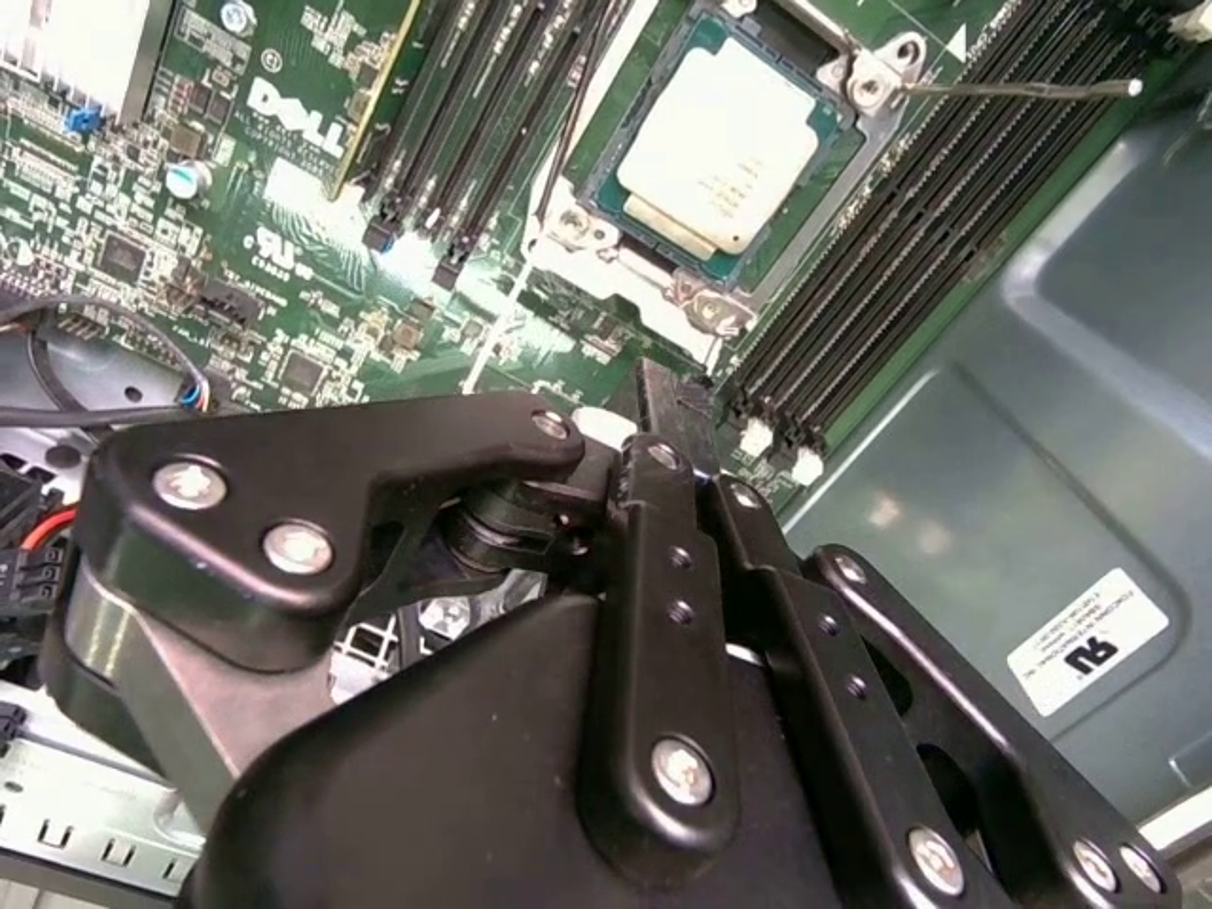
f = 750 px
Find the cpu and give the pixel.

(x=730, y=160)

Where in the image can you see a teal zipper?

This image doesn't seem to have a teal zipper in it.

